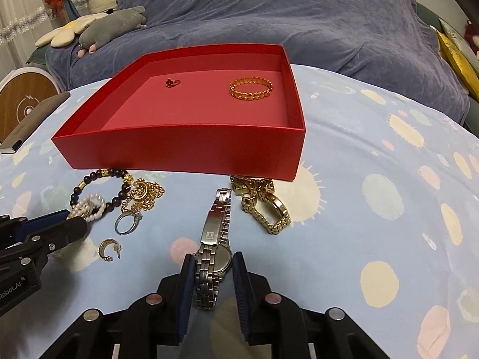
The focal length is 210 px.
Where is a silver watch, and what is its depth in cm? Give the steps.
Pixel: (213, 256)
Opposite edges: (198, 249), (230, 249)
Size in pixels = 230 − 198 = 32 px
Real size ≈ 2.0 cm
Depth = focal length × real size ÷ size in pixels = 210 × 2.0 ÷ 32 = 13.1 cm
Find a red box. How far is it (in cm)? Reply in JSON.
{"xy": [152, 131], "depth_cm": 14.4}
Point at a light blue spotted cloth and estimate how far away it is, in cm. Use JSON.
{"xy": [384, 240], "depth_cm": 11.8}
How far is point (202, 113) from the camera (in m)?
0.229
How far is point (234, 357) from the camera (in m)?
0.095
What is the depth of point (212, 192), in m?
0.163
